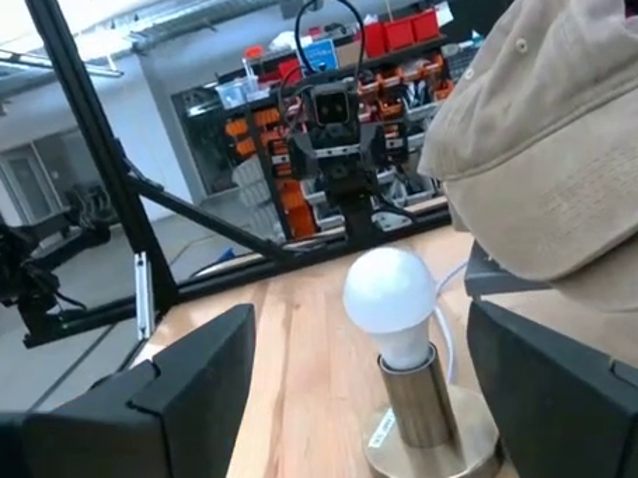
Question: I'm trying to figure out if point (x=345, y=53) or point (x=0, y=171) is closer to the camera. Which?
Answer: point (x=345, y=53)

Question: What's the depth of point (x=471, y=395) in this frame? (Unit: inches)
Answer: 13.4 inches

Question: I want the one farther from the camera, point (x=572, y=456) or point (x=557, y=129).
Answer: point (x=557, y=129)

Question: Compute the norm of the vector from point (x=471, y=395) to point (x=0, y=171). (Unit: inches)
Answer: 249.8 inches

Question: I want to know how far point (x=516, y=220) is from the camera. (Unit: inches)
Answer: 9.1 inches

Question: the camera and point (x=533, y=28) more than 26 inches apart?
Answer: nope

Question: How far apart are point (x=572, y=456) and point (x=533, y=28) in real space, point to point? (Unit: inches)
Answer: 10.5 inches

